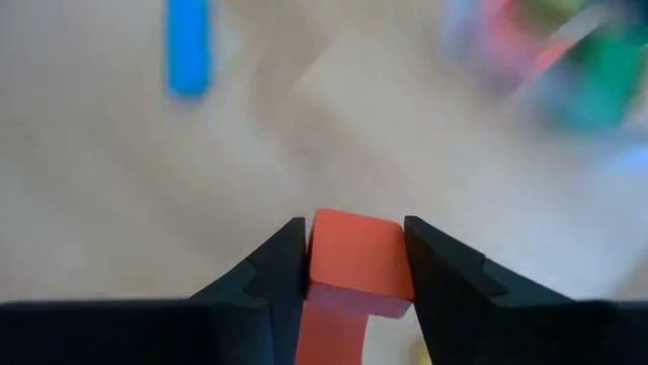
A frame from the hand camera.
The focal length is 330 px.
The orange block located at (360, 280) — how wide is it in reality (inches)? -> Approximately 1.2 in.
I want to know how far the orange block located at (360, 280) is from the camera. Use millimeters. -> Approximately 92 mm.
